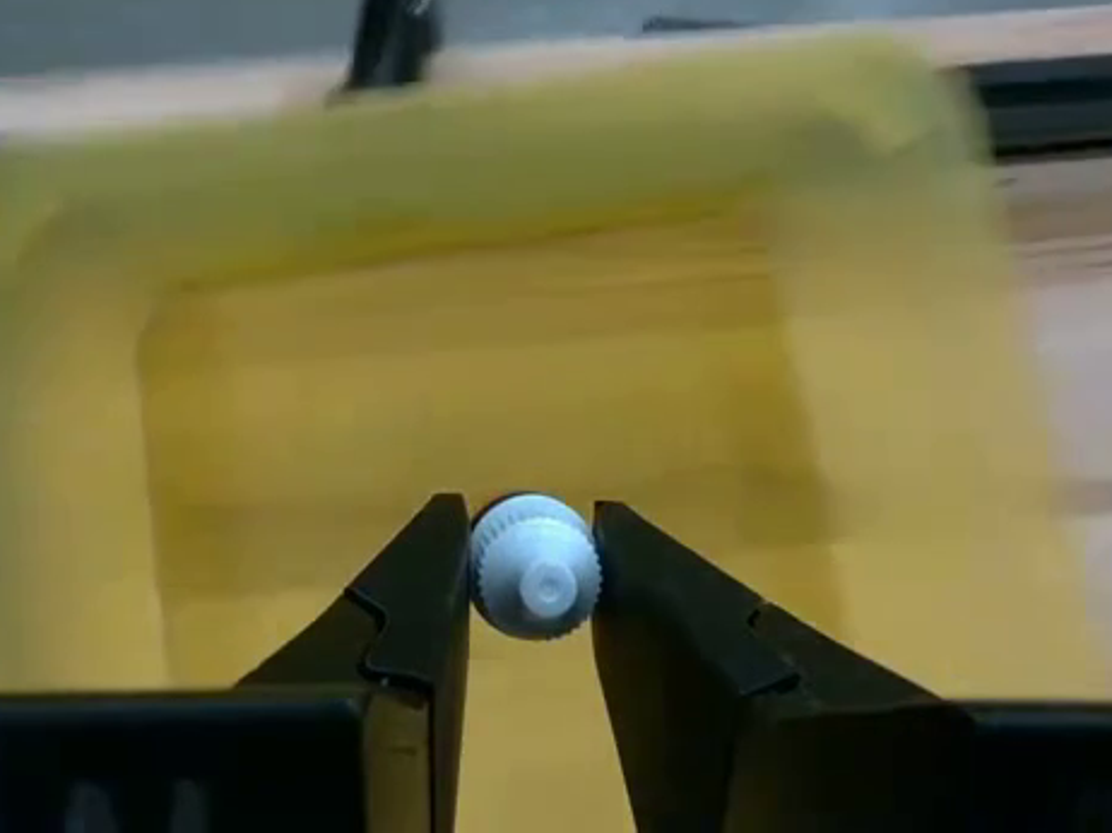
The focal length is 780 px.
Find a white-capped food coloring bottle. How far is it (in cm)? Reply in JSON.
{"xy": [533, 566], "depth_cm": 9.0}
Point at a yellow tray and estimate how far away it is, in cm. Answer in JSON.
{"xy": [61, 449], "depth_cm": 19.4}
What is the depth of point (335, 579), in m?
0.190
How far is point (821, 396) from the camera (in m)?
0.199
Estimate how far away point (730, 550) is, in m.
0.193
